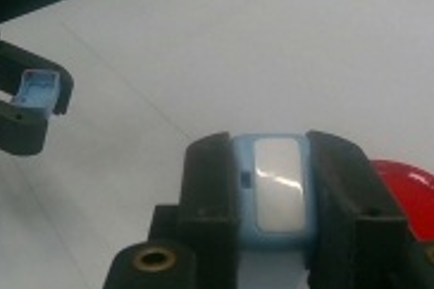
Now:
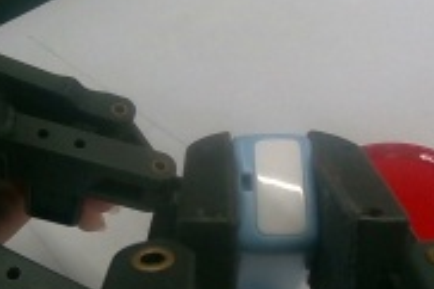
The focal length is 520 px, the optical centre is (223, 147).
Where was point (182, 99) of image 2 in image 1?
[195, 97]
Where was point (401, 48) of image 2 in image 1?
[412, 72]
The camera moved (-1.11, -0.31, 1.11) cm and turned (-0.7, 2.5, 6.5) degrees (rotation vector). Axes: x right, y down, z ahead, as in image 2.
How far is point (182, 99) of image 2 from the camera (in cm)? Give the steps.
Match in image 1: (195, 97)
Lens distortion: small
With the camera's turn undone = (195, 97) rotated by (0.7, -2.5, -6.5) degrees = (166, 95)
Parallax in x = 166 - 182 = -16 px
Pixels from centre = 166 - 223 = -57 px
Depth = (focal length × move right - pixels from centre × move ahead) / parallax = (520 × (-1.11) - (-57) × 1.11) / (-16) = (-577.2 - (-63.27)) / (-16) = -513.93 / (-16) = 32.1 cm
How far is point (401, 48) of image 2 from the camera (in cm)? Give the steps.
Match in image 1: (412, 72)
Lens distortion: small
With the camera's turn undone = (412, 72) rotated by (0.7, -2.5, -6.5) degrees = (377, 47)
Parallax in x = 377 - 401 = -24 px
Pixels from centre = 377 - 223 = 154 px
Depth = (focal length × move right - pixels from centre × move ahead) / parallax = (520 × (-1.11) - 154 × 1.11) / (-24) = (-577.2 - 170.94) / (-24) = -748.14 / (-24) = 31.2 cm
